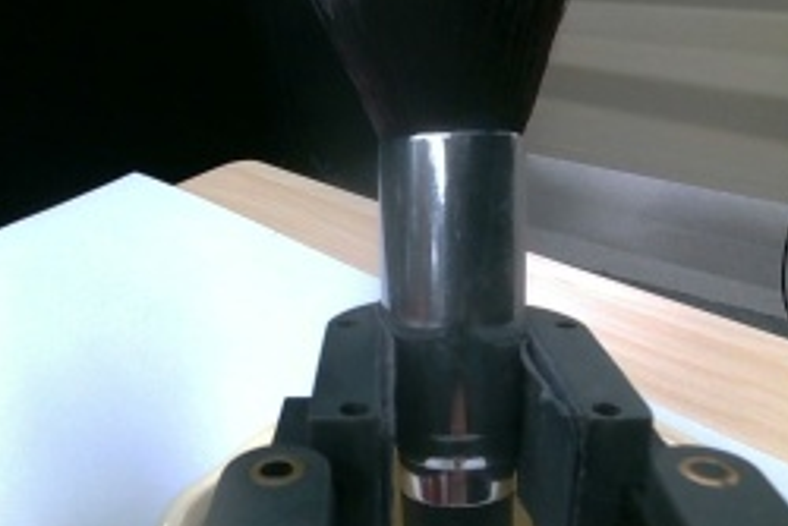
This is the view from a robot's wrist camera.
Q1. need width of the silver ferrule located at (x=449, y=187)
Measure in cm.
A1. 1.9 cm

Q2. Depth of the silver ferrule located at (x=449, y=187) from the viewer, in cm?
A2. 8.9 cm

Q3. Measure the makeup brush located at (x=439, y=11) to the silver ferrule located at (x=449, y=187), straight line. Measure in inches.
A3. 0.8 in

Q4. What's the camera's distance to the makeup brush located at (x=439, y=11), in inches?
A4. 3.2 in

